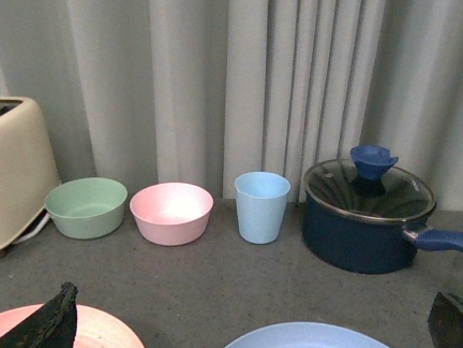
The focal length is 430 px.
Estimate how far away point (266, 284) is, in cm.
52.7
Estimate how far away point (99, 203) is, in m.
0.665
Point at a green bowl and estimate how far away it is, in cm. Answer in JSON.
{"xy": [84, 207], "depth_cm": 65.7}
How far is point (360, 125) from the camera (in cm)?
63.5
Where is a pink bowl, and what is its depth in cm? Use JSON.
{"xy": [169, 213], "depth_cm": 64.5}
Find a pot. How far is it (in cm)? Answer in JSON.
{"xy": [370, 207], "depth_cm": 52.2}
